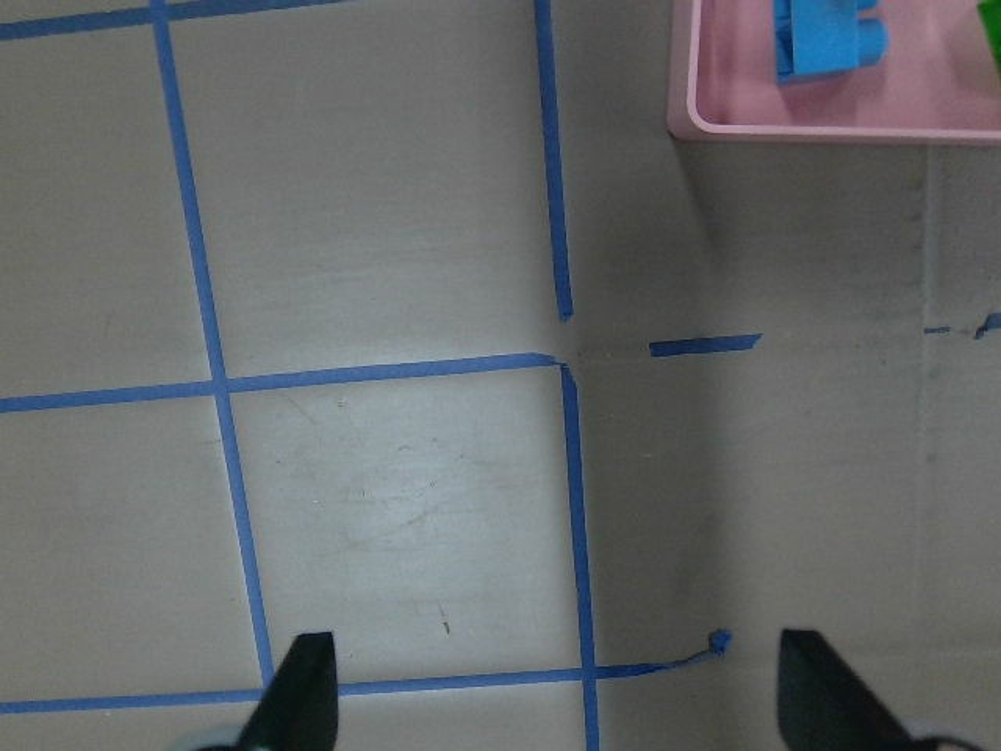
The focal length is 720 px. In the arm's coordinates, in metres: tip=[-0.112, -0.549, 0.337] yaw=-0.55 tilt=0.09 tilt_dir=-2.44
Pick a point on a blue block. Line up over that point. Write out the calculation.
Blue block: at (821, 35)
Going straight down, the gripper lands at: (537, 364)
Gap right in the picture ≈ 0.164 m
Gap up in the picture ≈ 0.201 m
Picture right, in the arm's axes = (cos(yaw), sin(yaw)) = (cos(-0.55), sin(-0.55)) = (0.853, -0.523)
Picture up, in the arm's axes = (-sin(yaw), cos(yaw)) = (0.523, 0.853)
Move = gap right × picture right + gap up × picture up = 0.164 × (0.853, -0.523) + 0.201 × (0.523, 0.853) = (0.245, 0.086) m
New position = tip + move = (-0.112, -0.549) + (0.245, 0.086) = (0.133, -0.463) m
Distance to move = √(0.245² + 0.086²) = 0.260 m
Lined up already (within 0.02 m)? 0.260 ≥ 0.02, so no
